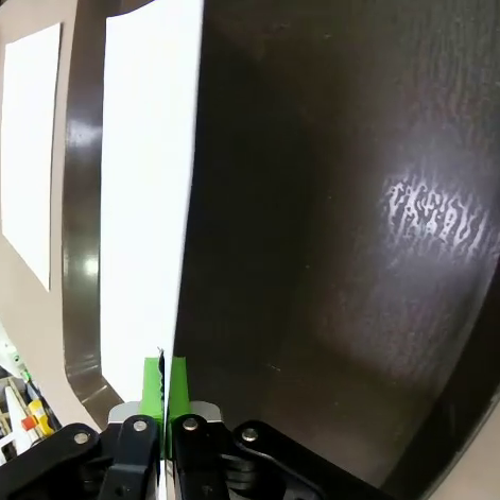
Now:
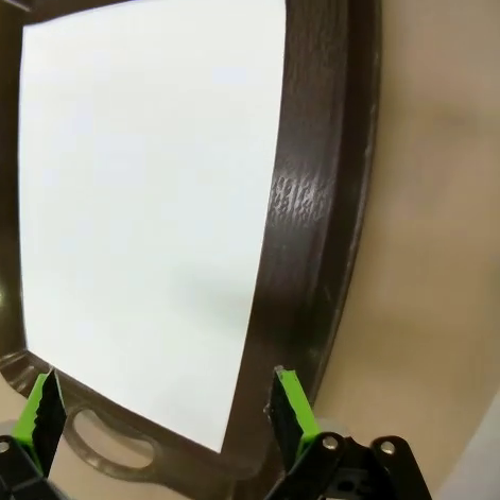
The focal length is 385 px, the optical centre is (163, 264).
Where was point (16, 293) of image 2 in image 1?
[93, 300]
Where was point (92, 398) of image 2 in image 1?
hidden
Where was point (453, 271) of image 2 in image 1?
out of view
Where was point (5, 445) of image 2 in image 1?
on the gripper
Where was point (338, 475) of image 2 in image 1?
on the gripper
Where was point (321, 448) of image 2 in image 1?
on the gripper
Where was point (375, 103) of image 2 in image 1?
out of view
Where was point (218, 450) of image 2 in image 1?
out of view
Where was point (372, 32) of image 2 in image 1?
out of view
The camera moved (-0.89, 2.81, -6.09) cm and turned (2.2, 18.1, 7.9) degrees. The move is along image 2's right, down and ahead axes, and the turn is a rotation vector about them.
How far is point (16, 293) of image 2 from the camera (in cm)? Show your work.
Match in image 1: (93, 300)
Lens distortion: too large to triangulate
Depth: about 34.0 cm
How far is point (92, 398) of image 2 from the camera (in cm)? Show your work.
Match in image 1: hidden, so can't triangulate
Depth: about 31.7 cm
